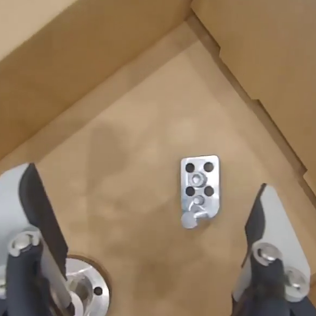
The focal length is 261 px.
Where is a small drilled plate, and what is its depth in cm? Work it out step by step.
Pixel: (200, 191)
Opposite edges: (199, 156), (200, 222)
Apparent size = √((200 − 199)² + (222 − 156)²) = 66 px
Physical size ≈ 4.7 cm
Distance = focal length × physical size ÷ apparent size = 261 × 4.7 ÷ 66 = 18.6 cm
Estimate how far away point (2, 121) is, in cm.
16.4
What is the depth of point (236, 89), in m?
0.194
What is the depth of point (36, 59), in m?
0.139
